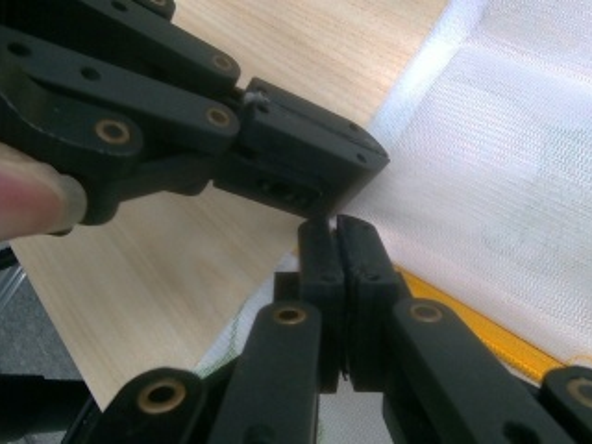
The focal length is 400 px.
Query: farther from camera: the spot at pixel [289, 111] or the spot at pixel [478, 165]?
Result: the spot at pixel [478, 165]
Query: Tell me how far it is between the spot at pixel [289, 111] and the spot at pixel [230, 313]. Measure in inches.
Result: 3.0 inches
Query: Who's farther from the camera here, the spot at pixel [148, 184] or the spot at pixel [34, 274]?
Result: the spot at pixel [34, 274]
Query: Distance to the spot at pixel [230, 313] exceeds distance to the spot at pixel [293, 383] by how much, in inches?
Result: 2.7 inches
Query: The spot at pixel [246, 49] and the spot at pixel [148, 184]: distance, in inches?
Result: 4.3 inches
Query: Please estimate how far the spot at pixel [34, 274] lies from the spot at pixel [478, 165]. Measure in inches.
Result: 7.1 inches
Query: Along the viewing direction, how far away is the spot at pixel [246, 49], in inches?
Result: 6.1 inches
